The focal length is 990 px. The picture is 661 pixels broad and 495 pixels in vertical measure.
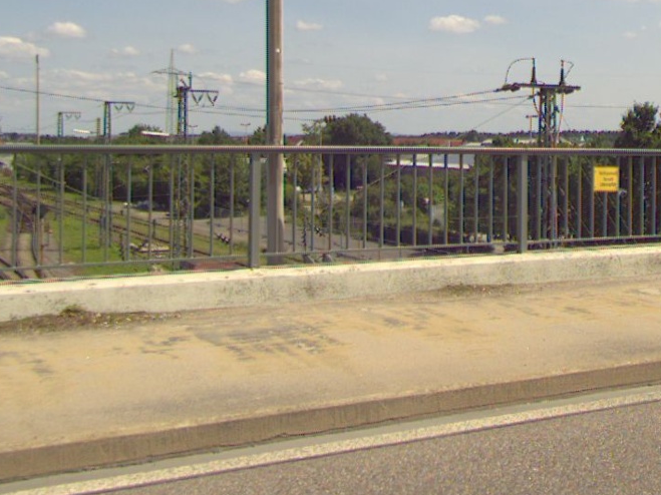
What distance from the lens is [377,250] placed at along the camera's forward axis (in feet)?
26.7

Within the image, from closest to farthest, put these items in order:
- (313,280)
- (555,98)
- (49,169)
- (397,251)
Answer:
1. (49,169)
2. (313,280)
3. (397,251)
4. (555,98)

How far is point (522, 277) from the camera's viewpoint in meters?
8.45

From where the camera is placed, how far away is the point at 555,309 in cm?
715

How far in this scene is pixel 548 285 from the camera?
27.0ft

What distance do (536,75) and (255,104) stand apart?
23.4 meters

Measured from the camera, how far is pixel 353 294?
7884 mm

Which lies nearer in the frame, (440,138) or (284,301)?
(284,301)

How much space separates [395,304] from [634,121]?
56979 millimetres

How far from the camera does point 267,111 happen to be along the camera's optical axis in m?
7.91

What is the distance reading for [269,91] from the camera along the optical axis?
7932 millimetres

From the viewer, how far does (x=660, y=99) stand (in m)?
60.5

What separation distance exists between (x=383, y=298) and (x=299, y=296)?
0.65m

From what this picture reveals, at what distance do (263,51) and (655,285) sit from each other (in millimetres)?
3706

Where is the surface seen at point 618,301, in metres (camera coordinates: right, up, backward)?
(2.20, -0.40, -7.44)

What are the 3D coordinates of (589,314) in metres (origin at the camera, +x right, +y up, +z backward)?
(1.87, -0.46, -7.05)

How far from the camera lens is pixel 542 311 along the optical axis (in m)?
7.09

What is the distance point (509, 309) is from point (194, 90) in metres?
58.6

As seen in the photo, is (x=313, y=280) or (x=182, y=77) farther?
(x=182, y=77)

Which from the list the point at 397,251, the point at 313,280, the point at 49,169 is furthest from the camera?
the point at 397,251

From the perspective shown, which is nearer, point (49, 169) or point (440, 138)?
point (49, 169)

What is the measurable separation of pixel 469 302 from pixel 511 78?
2355cm

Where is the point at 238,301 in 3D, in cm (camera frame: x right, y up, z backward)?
(-66, -36, -739)
